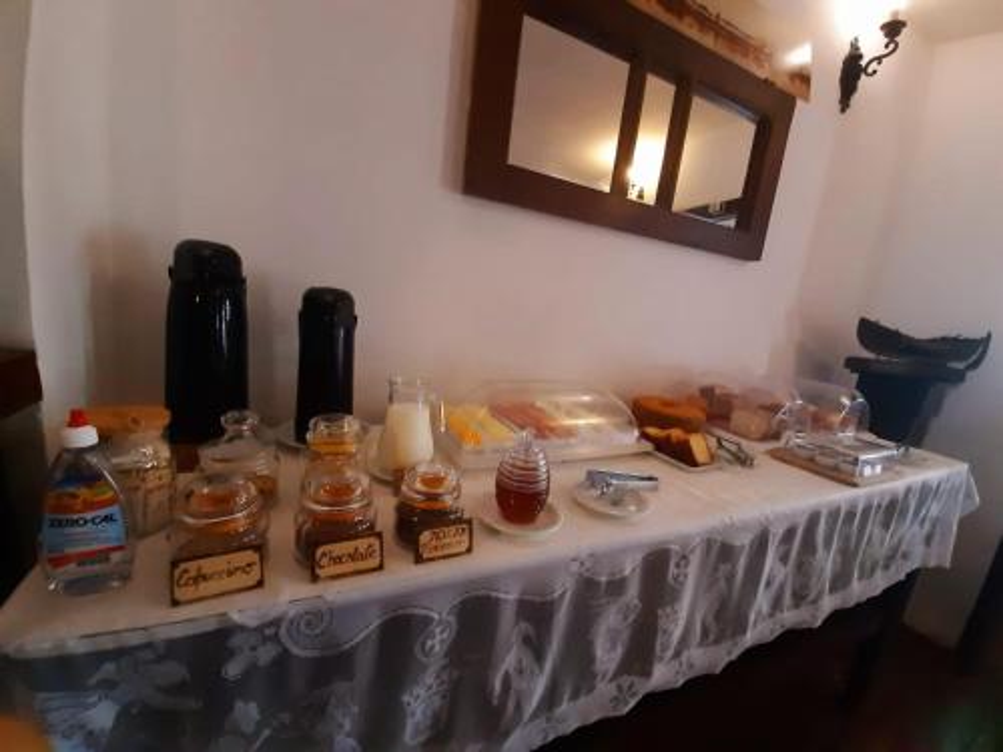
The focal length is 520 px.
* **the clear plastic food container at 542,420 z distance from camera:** 111.1 centimeters.
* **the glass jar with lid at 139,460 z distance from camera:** 68.8 centimeters.
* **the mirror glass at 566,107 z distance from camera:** 122.7 centimeters.
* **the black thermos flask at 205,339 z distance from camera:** 82.0 centimeters.
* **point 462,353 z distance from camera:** 122.0 centimeters.
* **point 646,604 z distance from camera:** 89.0 centimeters.
